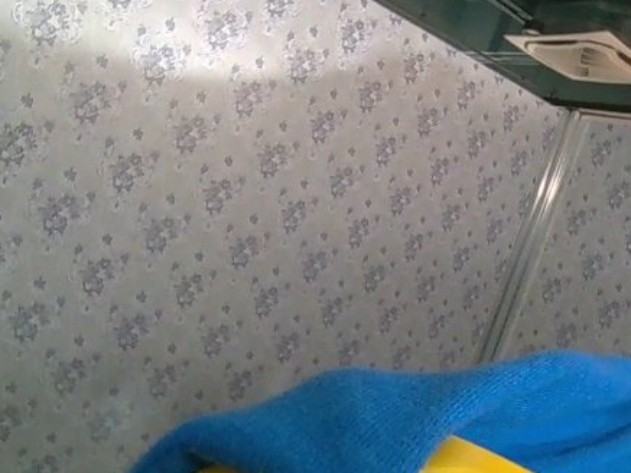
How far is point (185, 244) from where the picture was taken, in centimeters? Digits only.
73.0
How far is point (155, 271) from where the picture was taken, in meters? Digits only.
0.721
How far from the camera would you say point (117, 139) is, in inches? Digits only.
25.9
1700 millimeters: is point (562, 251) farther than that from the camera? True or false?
False
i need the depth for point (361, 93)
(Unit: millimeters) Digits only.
795
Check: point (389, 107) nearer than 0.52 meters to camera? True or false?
False
